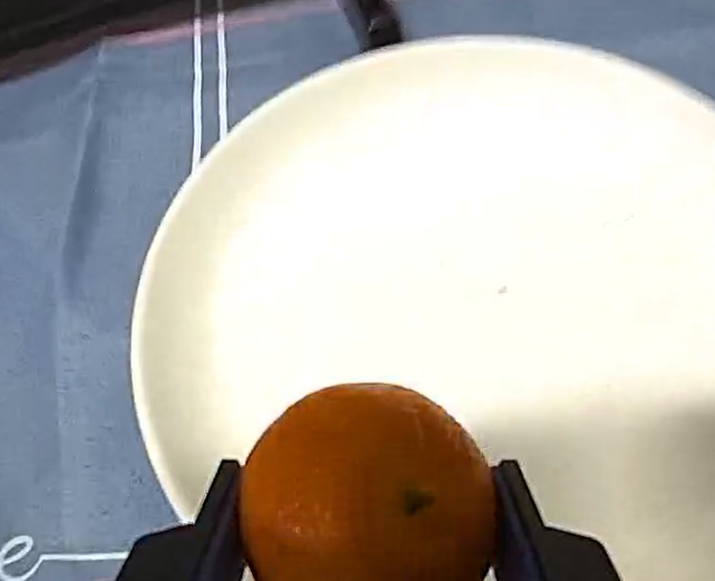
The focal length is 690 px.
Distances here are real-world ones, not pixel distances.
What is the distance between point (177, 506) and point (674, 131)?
0.783ft

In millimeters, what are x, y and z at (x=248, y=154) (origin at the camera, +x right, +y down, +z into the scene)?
(-43, -53, 263)

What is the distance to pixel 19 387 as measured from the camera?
24.2 centimetres

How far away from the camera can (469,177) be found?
0.275m

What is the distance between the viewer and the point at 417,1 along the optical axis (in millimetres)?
344

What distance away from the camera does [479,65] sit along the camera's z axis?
28.2cm

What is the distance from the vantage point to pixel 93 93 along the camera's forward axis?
33.0cm

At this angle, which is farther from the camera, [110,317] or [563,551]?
[110,317]

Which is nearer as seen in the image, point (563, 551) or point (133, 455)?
point (563, 551)

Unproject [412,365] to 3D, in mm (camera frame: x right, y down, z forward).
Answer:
(19, 26, 234)

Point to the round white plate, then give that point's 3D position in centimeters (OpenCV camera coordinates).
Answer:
(476, 218), at (4.7, -2.9, 26.6)

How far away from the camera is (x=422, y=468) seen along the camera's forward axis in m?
0.099

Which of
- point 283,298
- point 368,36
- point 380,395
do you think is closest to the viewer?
point 380,395

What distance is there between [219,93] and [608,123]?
18.6 centimetres

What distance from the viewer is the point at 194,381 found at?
0.221 meters

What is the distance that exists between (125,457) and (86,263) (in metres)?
0.085

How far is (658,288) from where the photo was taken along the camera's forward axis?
0.794ft

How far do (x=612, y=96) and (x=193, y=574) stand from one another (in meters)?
0.260
